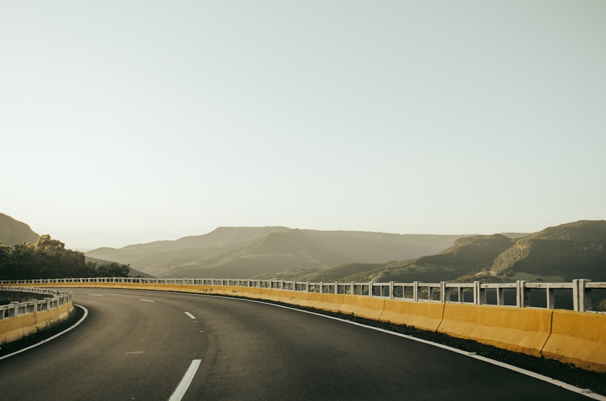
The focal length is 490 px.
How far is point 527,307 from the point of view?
28.3 feet

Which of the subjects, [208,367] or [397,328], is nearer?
[208,367]

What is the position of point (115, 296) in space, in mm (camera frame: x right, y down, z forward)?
(-13041, 6678, 34344)

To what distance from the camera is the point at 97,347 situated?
419 inches

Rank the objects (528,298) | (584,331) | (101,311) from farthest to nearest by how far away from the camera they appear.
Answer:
(101,311) > (528,298) > (584,331)

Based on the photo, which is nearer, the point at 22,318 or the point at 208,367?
the point at 208,367

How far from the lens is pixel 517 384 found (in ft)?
20.4

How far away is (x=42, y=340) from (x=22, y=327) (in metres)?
0.77

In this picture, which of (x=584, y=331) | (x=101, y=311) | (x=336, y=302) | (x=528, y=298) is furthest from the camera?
(x=101, y=311)

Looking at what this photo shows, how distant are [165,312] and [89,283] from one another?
152 feet

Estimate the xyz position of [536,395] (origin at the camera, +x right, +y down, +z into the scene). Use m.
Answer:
(2.67, 2.23, 5.64)

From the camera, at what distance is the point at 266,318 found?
15680mm

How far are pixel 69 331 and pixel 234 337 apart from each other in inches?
233

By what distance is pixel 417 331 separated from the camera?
11523 mm

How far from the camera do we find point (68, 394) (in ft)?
20.7

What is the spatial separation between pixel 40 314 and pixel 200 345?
7196 mm

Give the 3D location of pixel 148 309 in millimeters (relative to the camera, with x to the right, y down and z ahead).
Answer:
(-6728, 4745, 21547)

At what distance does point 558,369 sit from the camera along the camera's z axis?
22.9 feet

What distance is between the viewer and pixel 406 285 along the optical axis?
13.4m

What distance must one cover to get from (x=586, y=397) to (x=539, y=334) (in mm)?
2563

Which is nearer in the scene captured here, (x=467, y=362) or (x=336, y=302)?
(x=467, y=362)

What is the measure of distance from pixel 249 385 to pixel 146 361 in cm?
289

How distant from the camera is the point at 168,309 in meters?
20.7
